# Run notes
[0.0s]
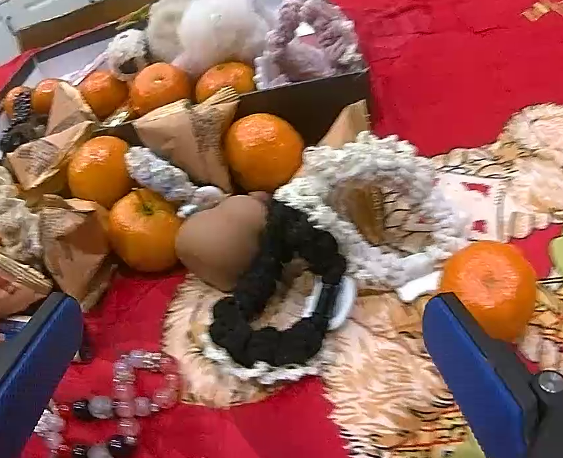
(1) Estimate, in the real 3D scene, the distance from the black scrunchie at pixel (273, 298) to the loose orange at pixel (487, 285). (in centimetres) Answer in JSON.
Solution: {"result_cm": 8.5}
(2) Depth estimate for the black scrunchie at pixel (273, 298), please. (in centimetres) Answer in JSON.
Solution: {"result_cm": 16.8}
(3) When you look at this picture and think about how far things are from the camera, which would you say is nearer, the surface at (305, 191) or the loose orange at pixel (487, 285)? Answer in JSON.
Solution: {"result": "loose orange at pixel (487, 285)"}
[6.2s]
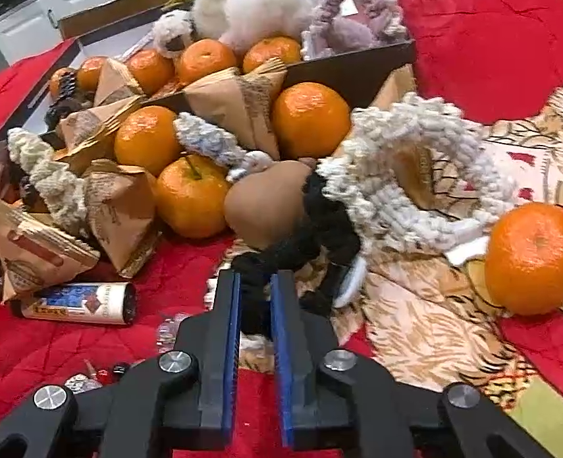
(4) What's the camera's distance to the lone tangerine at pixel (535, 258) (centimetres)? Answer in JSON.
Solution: {"result_cm": 11.4}
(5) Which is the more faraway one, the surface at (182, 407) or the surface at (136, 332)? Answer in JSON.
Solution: {"result": "surface at (136, 332)"}
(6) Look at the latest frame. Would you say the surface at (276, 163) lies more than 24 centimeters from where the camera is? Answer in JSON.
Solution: {"result": false}
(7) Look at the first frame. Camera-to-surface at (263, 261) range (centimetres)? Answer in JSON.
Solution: {"result_cm": 16.0}
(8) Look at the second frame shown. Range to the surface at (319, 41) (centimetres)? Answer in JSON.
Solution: {"result_cm": 22.3}
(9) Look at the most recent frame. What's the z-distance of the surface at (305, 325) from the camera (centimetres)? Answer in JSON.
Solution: {"result_cm": 9.8}
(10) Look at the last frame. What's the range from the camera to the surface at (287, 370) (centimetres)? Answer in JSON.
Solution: {"result_cm": 8.3}
